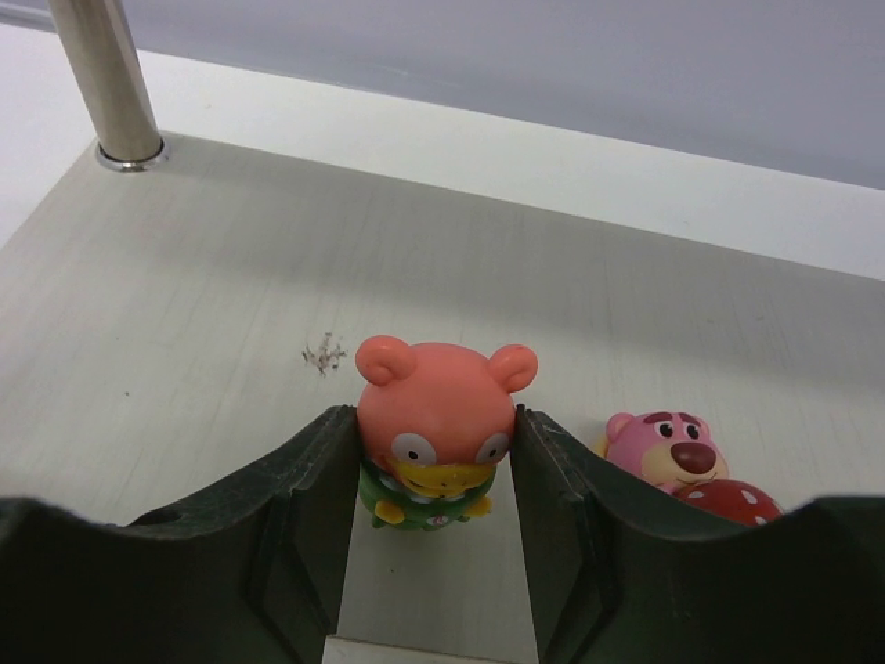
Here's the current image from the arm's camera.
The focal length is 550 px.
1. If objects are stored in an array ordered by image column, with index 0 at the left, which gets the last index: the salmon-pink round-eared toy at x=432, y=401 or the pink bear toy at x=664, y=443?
The pink bear toy
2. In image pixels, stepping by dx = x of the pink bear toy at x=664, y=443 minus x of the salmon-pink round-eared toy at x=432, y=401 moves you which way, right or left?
Right
